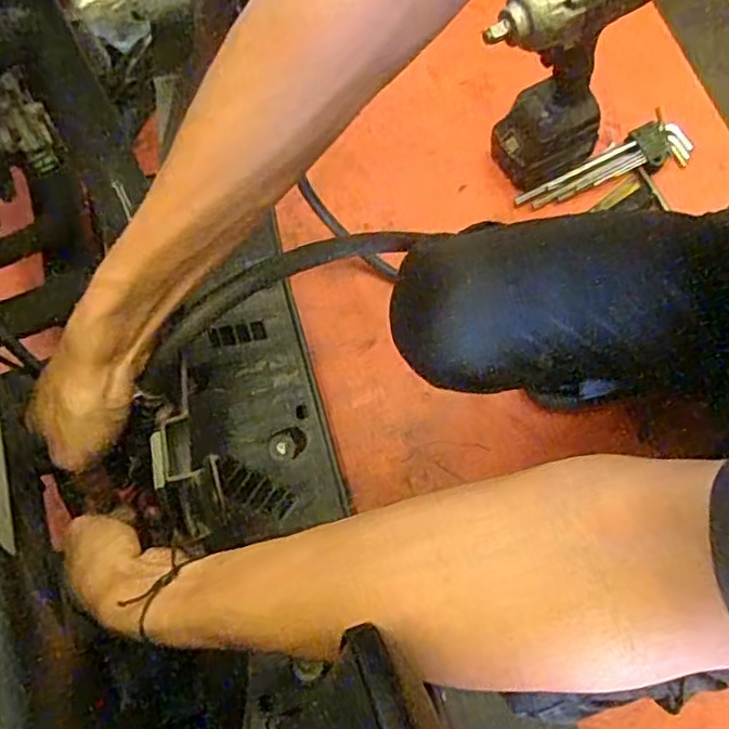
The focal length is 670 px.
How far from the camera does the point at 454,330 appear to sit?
433 millimetres

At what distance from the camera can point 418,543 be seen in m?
0.232

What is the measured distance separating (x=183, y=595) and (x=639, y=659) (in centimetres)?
20.7

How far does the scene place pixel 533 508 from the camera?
0.214 meters

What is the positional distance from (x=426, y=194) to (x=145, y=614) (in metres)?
0.649

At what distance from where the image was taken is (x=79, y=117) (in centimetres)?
57.6

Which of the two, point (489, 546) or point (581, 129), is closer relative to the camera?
point (489, 546)

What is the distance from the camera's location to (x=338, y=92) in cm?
28.5

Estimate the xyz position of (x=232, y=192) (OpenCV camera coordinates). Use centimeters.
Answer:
(-6.0, -7.8, 30.6)

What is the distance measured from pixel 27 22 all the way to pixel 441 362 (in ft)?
1.309

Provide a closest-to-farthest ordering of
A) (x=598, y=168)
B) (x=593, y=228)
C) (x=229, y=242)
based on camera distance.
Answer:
1. (x=229, y=242)
2. (x=593, y=228)
3. (x=598, y=168)

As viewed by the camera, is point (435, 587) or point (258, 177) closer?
point (435, 587)

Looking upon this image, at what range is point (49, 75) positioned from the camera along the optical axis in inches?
21.38

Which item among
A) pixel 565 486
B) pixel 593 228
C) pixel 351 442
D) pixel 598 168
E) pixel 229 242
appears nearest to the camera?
pixel 565 486

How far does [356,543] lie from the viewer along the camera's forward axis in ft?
0.832

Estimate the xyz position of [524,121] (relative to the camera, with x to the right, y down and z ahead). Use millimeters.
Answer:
(187, -282, 778)

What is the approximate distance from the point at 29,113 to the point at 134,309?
1.040 ft

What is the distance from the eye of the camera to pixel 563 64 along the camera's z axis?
29.42 inches

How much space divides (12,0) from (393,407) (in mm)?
491

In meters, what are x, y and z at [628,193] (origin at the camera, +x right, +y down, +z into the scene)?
(0.322, -0.208, 0.806)

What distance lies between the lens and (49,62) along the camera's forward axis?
538 mm

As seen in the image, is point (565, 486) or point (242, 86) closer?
point (565, 486)

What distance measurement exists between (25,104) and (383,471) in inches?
18.31
